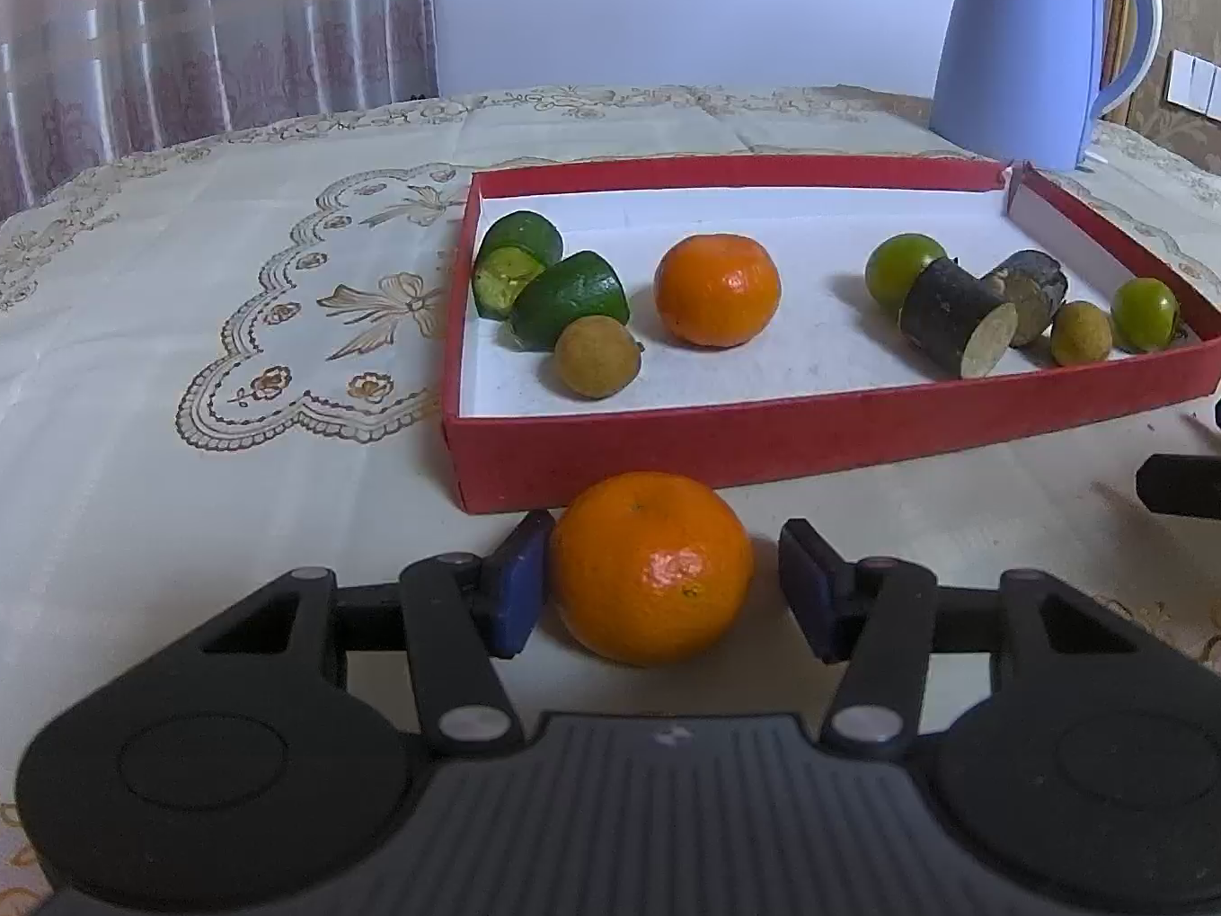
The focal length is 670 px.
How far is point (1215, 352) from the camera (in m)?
0.210
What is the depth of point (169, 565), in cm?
14.4
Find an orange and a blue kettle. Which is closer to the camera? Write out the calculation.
Orange: pixel (648, 552), depth ≈ 12.2 cm
Blue kettle: pixel (1017, 81), depth ≈ 47.4 cm
Depths: 12.2 < 47.4
Closer: orange
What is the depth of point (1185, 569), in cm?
15.5
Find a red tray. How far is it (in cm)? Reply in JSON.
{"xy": [508, 463], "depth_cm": 16.4}
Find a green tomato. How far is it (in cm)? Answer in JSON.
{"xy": [903, 255], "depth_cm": 25.4}
